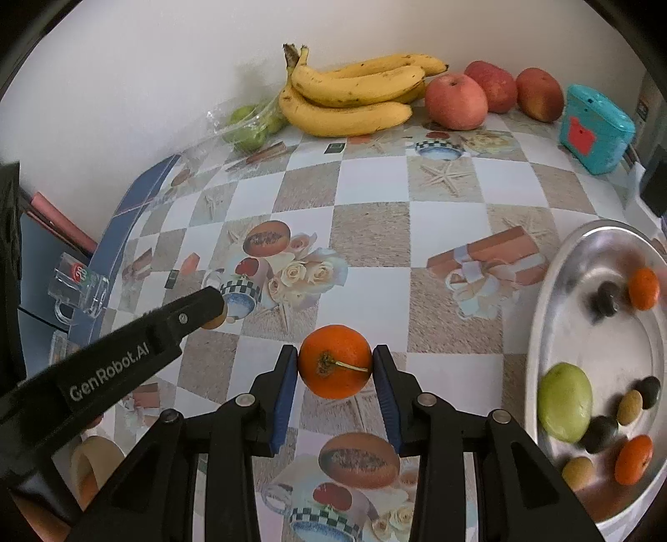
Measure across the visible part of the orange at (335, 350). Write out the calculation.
Real size: about 3.5 cm
Edges: (335, 324), (335, 399)
Size in pixels = 399 - 324 = 75 px
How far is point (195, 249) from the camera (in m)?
0.264
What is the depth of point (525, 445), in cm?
4.9
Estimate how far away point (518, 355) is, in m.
0.129
